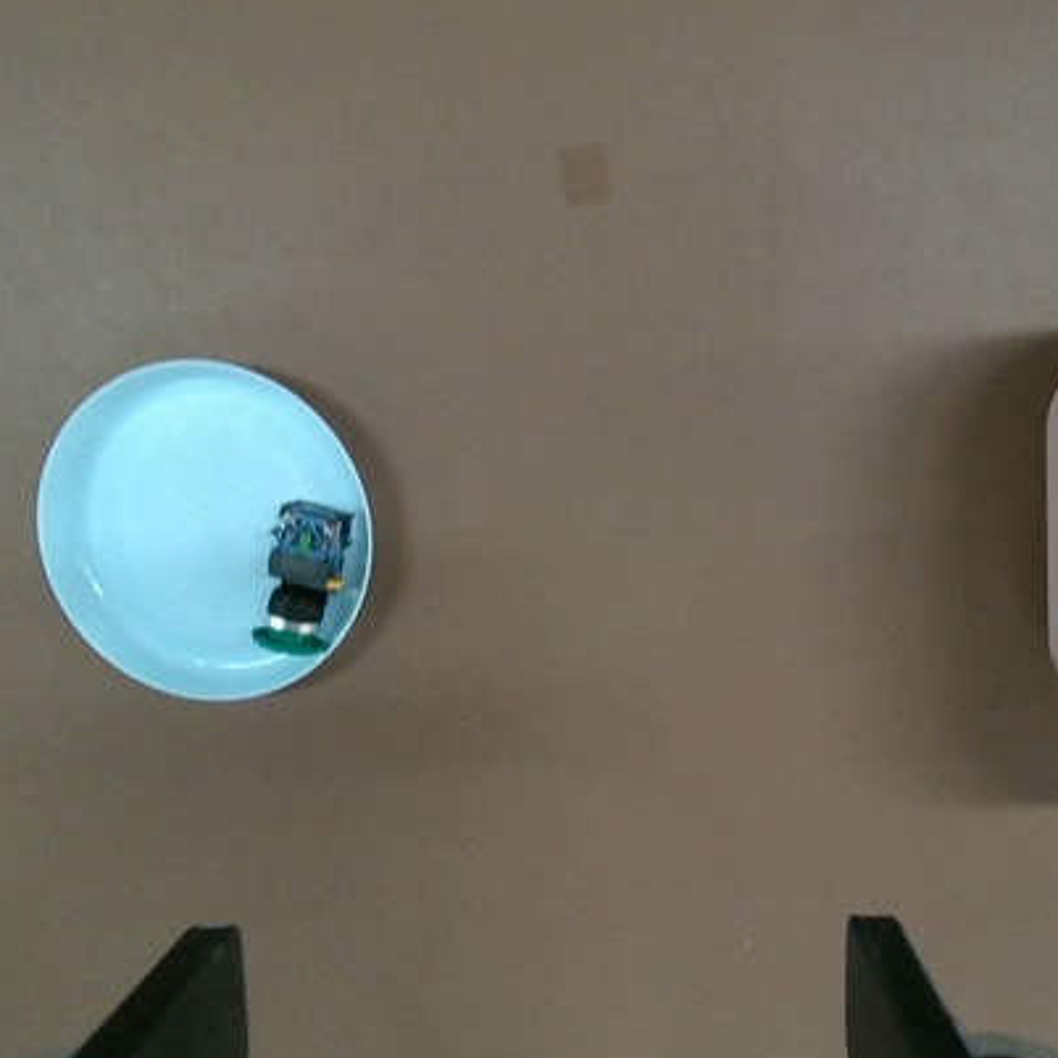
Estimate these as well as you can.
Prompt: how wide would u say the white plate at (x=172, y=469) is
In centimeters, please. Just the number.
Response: 18.5

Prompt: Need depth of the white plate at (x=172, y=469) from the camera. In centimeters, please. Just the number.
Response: 55.7

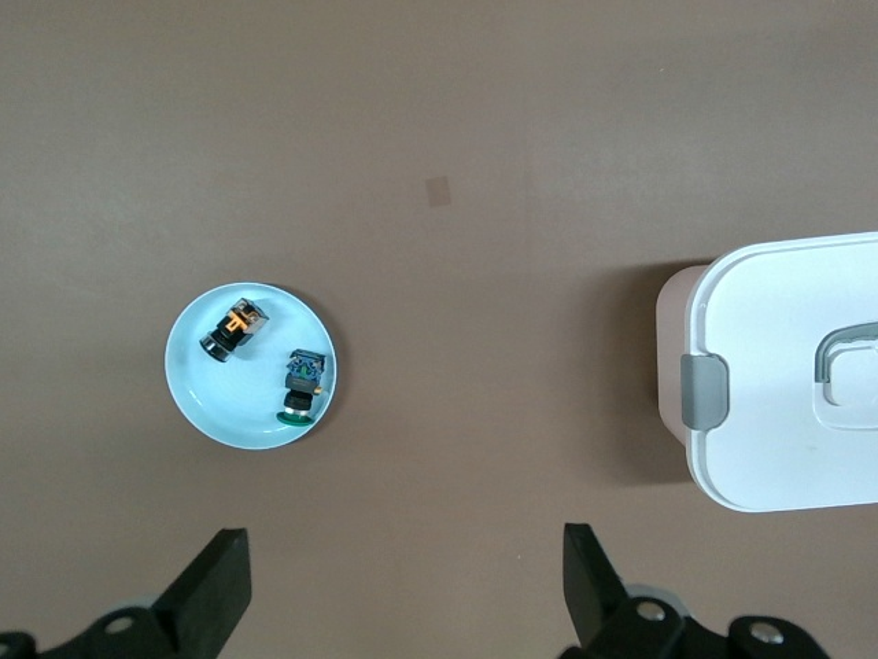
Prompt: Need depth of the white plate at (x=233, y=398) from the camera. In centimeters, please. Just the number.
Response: 59.4

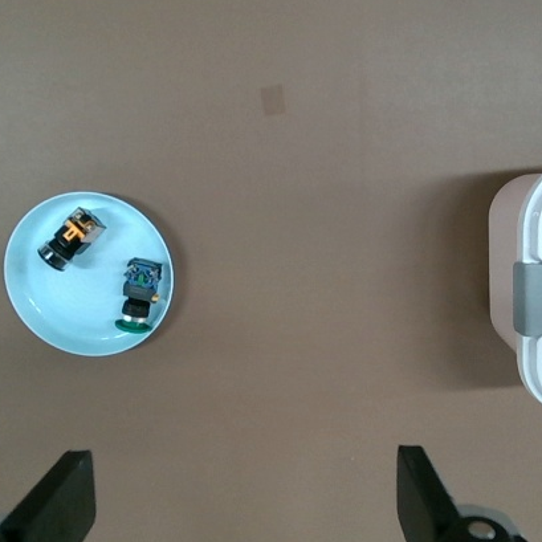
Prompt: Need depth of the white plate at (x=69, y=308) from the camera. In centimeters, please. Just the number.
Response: 58.5

